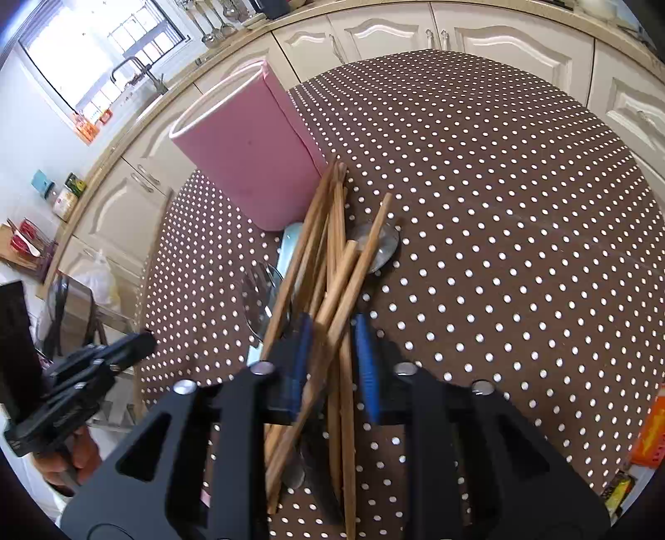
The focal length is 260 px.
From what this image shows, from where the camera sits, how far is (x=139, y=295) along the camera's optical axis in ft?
0.80

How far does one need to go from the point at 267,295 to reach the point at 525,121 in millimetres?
258

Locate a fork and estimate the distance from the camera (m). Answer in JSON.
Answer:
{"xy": [260, 291], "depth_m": 0.167}

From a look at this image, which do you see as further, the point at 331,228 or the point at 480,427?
the point at 331,228

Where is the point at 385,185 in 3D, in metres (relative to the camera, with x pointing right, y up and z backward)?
(0.037, 0.052, -0.176)

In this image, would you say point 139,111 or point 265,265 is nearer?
point 265,265

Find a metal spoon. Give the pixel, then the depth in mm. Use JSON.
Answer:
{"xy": [380, 249], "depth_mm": 150}

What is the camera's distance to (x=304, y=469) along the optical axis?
9.8 cm

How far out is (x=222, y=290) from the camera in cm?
19.0

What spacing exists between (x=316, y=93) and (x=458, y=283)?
303mm

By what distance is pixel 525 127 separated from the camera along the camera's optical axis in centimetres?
15.4

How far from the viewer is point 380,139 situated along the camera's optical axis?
20.2cm

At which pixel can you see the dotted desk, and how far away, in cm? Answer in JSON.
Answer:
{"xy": [499, 249], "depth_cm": 12.5}

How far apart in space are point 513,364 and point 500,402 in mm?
59

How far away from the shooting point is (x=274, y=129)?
0.424 ft

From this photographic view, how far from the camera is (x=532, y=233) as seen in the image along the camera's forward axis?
0.12 m

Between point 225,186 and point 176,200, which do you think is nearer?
point 225,186

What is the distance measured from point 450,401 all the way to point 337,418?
0.06 meters

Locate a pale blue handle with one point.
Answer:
(289, 249)

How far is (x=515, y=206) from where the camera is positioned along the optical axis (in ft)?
0.43

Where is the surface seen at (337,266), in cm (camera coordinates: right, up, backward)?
(0.2, -0.5, -14.1)
